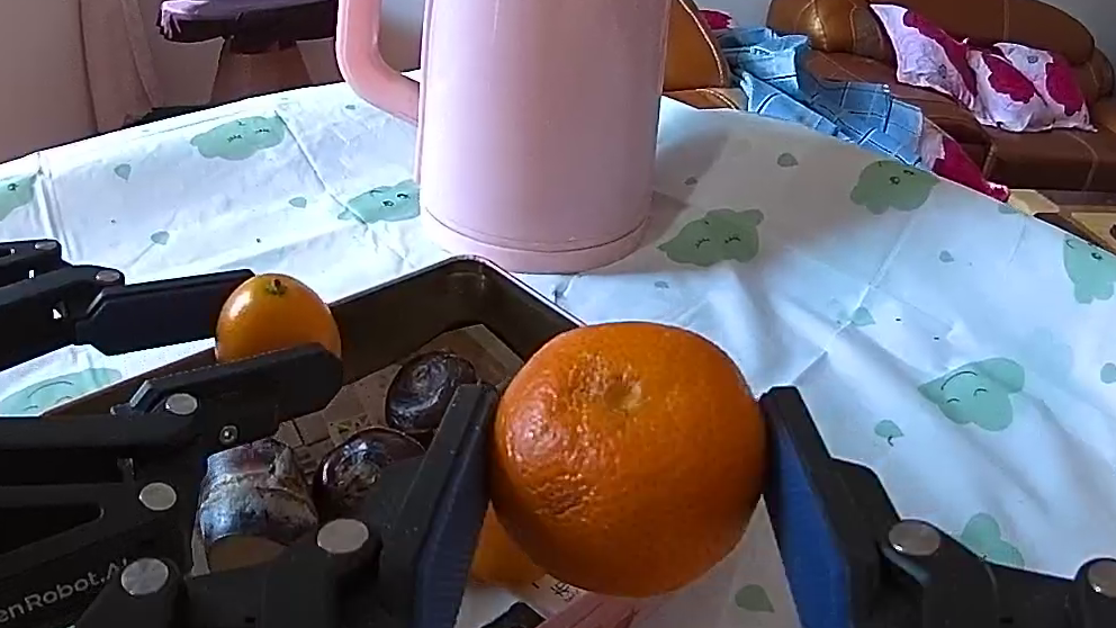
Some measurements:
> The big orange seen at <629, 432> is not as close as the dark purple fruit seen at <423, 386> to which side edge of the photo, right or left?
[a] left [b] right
a
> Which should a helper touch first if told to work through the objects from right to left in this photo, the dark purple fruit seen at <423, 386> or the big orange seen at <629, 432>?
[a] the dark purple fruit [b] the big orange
b
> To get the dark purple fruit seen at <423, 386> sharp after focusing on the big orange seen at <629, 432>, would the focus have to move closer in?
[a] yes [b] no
b
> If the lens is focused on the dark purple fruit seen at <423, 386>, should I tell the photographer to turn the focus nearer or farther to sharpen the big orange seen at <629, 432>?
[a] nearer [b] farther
a
